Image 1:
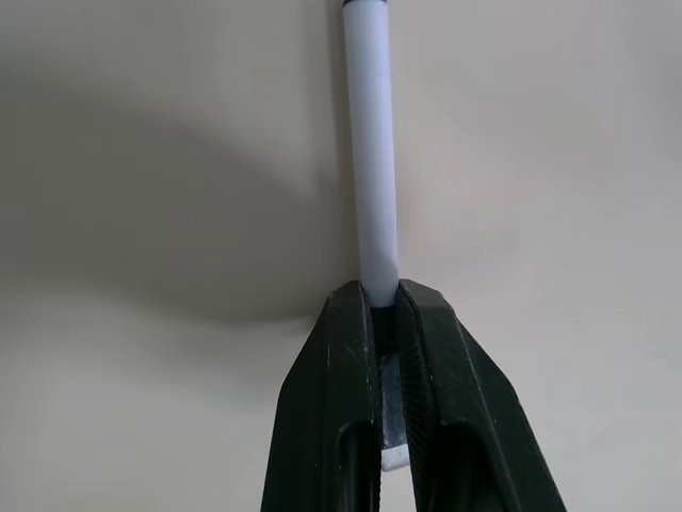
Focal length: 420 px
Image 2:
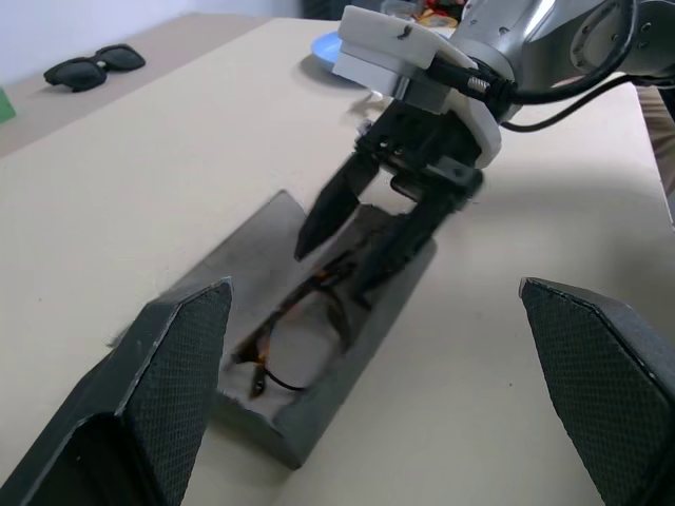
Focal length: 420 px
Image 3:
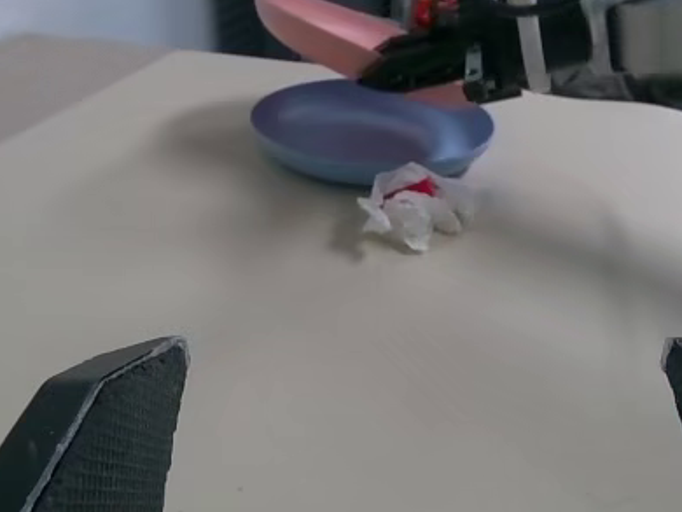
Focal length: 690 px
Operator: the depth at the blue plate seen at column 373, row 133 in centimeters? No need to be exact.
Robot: Depth: 56 cm.
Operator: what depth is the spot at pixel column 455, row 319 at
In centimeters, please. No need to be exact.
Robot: Maybe 36 cm.
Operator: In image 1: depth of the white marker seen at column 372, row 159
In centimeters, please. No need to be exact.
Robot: 9 cm.
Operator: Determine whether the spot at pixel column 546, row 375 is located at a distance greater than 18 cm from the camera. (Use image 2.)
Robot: No.
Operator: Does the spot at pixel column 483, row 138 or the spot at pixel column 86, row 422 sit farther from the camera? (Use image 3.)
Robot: It's the spot at pixel column 483, row 138.
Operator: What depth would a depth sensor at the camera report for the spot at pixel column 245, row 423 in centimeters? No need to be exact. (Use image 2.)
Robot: 19 cm, roughly.
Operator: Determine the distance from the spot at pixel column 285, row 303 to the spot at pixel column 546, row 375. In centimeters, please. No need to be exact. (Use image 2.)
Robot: About 18 cm.
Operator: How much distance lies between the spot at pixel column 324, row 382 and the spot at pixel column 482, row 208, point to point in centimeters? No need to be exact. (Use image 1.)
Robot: 7 cm or so.
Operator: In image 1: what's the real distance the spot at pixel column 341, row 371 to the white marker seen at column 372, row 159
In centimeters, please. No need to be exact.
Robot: I get 5 cm.
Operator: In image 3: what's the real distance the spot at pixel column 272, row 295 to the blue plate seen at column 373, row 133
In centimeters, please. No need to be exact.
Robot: Roughly 23 cm in a straight line.
